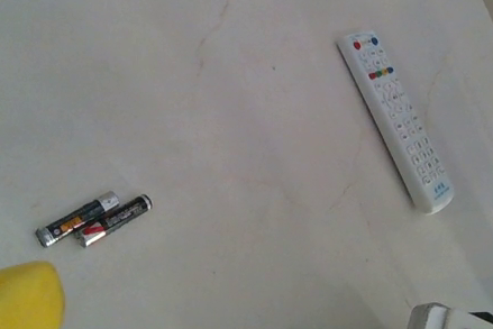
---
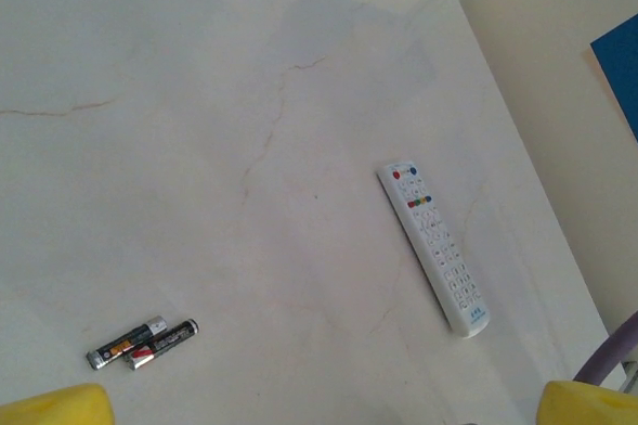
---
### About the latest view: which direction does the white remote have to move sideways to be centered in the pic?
left

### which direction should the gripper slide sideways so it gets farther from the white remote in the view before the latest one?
left

